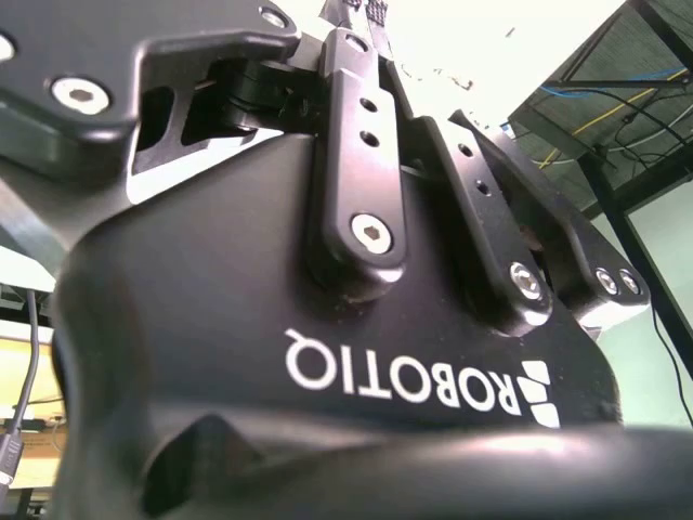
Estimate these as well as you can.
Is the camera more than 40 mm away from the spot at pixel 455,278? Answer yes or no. yes
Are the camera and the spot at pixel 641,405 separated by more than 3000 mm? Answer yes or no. no
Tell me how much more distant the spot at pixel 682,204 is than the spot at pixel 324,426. 1148 mm
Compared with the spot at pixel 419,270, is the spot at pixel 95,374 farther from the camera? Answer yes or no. no
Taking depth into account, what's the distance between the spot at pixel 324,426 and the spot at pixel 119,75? 66 mm
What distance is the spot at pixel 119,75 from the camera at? 72 mm
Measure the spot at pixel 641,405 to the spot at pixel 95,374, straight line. 1688 mm
